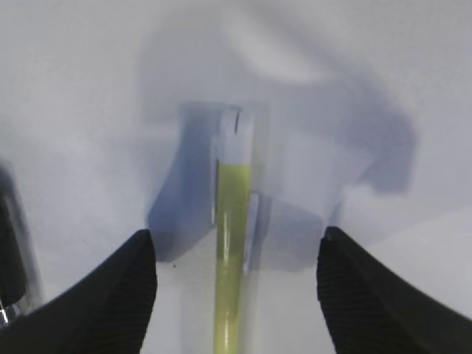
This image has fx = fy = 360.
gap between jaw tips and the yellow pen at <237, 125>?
roughly 1.7 in
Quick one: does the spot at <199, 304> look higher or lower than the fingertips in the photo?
lower
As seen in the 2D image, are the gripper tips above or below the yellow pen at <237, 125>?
below
